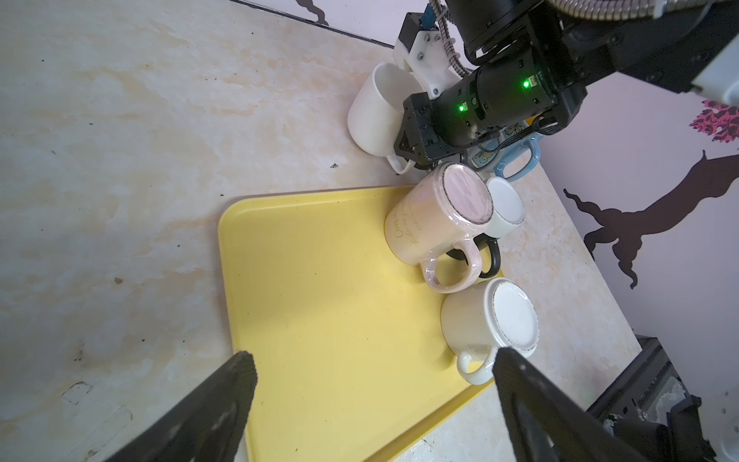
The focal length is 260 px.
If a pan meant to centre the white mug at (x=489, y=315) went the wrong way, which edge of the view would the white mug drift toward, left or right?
right

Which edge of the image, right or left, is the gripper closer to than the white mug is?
left

